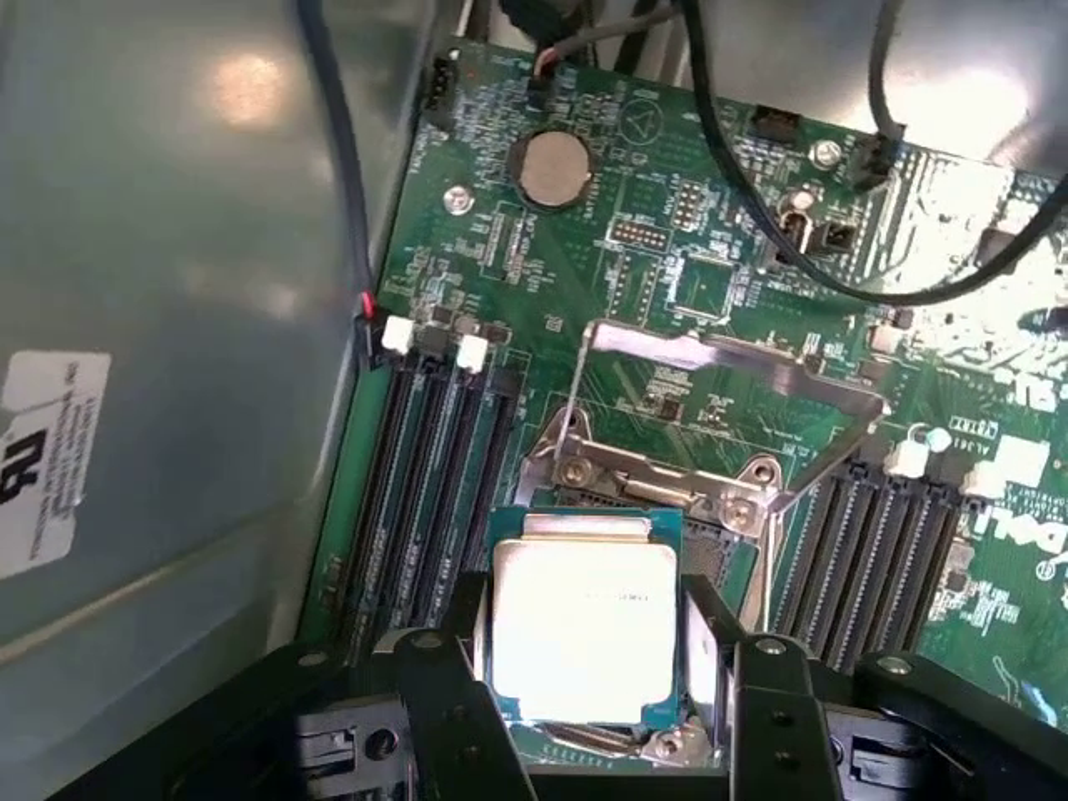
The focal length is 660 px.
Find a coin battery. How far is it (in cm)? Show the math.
Position in the image: (551, 167)
Opposite edges: (508, 169), (593, 169)
Size in pixels = 593 − 508 = 85 px
Physical size ≈ 2.3 cm
Distance = focal length × physical size ÷ size in pixels = 660 × 2.3 ÷ 85 = 17.9 cm
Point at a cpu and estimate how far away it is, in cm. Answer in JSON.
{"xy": [584, 623], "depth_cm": 14.0}
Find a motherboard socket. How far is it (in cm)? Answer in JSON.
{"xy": [668, 488], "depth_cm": 18.2}
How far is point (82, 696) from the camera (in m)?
0.11
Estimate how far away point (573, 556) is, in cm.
14.2
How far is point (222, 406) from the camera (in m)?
0.13
